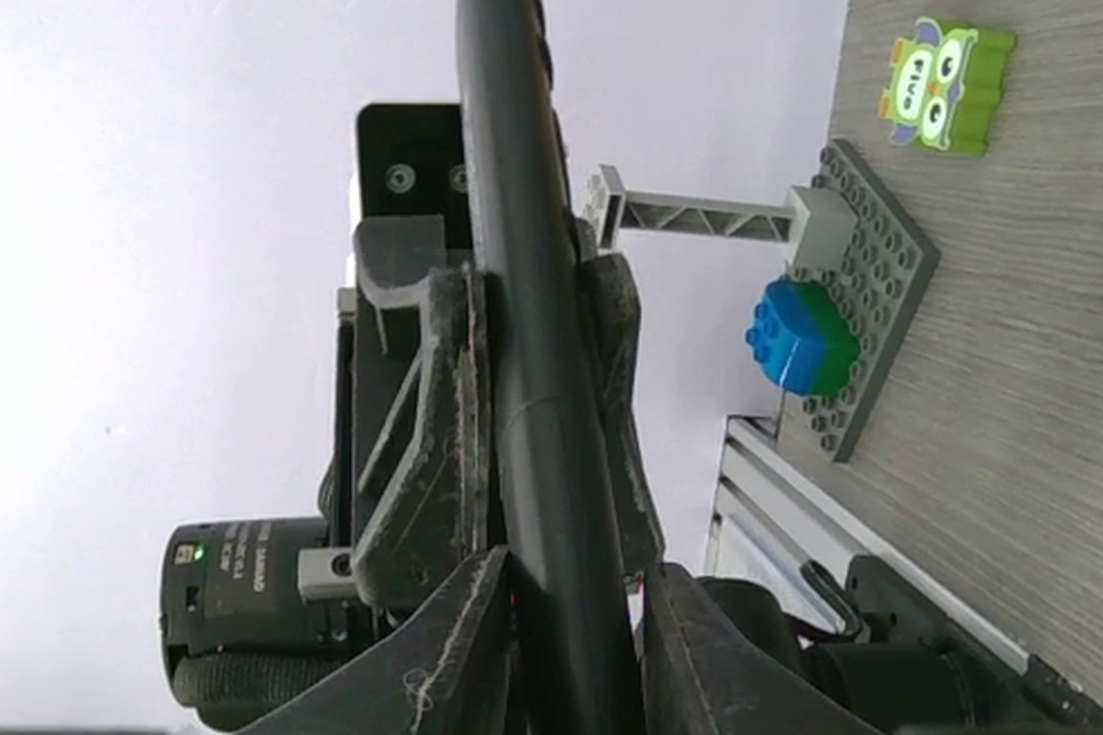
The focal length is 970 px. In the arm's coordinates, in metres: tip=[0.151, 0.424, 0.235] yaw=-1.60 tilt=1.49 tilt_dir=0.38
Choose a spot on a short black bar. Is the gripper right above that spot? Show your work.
Short black bar: pixel (579, 671)
Where the gripper would land: right of the picture
Error right in the picture ~ 0.028 m (measured parallel to the ground, though from here the point appears left of the landing spot)
Error up in the picture ~ -0.016 m
Picture right, in the arm's axes = (cos(yaw), sin(yaw)) = (cos(-1.60), sin(-1.60)) = (-0.029, -1.000)
Picture up, in the arm's axes = (-sin(yaw), cos(yaw)) = (1.000, -0.029)
Move = error right * picture right + error up * picture up = 0.028 * (-0.029, -1.000) + (-0.016) * (1.000, -0.029) = (-0.017, -0.028) m
Goal = tip + move = (0.151, 0.424) + (-0.017, -0.028) = (0.134, 0.396) m
Length of the move = sqrt((-0.017)**2 + (-0.028)**2) = 0.033 m
Lined up (within 0.02 m)? 0.033 >= 0.02, so no
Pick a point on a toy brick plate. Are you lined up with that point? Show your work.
Toy brick plate: pixel (877, 283)
Where the gripper would land: right of the picture
Error right in the picture ~ -0.250 m
Error up in the picture ~ 0.195 m
Picture right, in the arm's axes = (cos(yaw), sin(yaw)) = (cos(-1.60), sin(-1.60)) = (-0.029, -1.000)
Picture up, in the arm's axes = (-sin(yaw), cos(yaw)) = (1.000, -0.029)
Move = error right * picture right + error up * picture up = -0.250 * (-0.029, -1.000) + 0.195 * (1.000, -0.029) = (0.202, 0.244) m
Goal = tip + move = (0.151, 0.424) + (0.202, 0.244) = (0.353, 0.668) m
Length of the move = sqrt(0.202**2 + 0.244**2) = 0.317 m
Lined up (within 0.02 m)? 0.317 >= 0.02, so no
